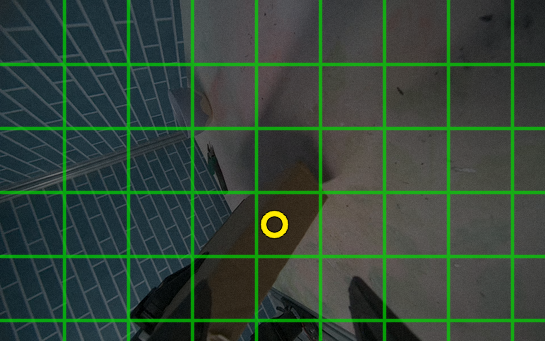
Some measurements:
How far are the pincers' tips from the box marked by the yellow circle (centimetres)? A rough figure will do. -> Right now, the box marked by the yellow circle is 10 cm from the gripper tips.
